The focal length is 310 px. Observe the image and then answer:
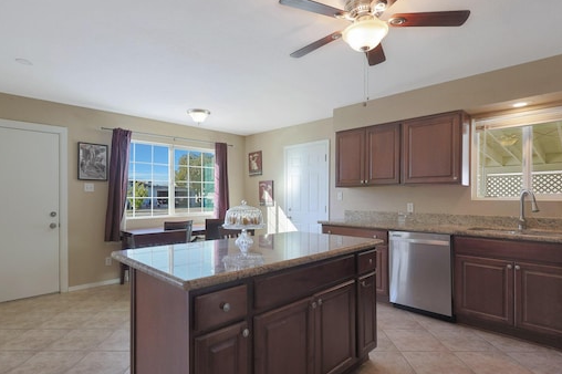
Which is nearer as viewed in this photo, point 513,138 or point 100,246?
point 513,138

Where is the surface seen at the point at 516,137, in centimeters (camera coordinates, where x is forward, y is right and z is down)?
(336, 244, -51)

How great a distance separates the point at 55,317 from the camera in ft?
10.2

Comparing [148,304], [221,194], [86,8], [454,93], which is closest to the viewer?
[148,304]

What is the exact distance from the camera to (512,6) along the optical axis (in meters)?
2.08

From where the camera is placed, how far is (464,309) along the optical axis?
2.97 meters

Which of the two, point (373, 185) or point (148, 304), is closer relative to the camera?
point (148, 304)

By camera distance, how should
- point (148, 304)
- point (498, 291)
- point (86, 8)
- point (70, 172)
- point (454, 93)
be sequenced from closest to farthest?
point (148, 304) → point (86, 8) → point (498, 291) → point (454, 93) → point (70, 172)

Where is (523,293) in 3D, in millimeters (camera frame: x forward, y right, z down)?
(2665, 2022, 893)

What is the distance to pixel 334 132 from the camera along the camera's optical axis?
461 centimetres

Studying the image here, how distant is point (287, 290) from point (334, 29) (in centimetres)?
187

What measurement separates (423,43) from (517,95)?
1200 mm

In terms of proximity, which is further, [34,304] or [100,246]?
[100,246]

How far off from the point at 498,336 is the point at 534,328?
29cm

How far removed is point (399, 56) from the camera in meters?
2.78

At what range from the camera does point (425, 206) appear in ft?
12.2

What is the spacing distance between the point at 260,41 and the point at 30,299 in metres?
3.89

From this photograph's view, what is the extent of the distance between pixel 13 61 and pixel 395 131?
12.6 ft

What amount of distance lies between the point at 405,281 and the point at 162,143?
395cm

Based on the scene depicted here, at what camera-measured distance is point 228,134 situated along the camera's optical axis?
230 inches

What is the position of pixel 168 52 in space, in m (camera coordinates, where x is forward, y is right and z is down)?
(2.63, -0.94, -1.12)

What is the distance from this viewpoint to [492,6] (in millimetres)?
2074

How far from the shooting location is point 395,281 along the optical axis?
3399mm
